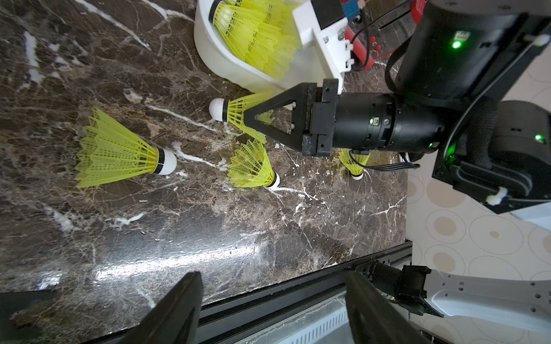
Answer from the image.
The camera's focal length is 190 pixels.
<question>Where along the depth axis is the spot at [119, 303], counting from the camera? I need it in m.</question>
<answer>0.201 metres.</answer>
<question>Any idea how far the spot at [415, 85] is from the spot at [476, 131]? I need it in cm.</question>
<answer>5.9 centimetres.</answer>
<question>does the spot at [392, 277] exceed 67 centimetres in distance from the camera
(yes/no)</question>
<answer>No.</answer>
